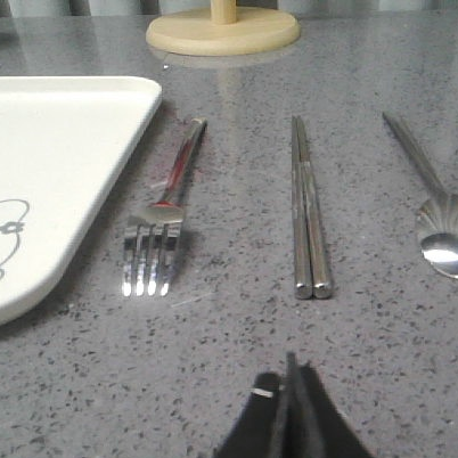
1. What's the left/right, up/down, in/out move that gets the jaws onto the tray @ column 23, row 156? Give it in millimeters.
left by 152; up by 12; forward by 228
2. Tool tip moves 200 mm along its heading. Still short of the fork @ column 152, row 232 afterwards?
no
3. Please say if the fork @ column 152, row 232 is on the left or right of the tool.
left
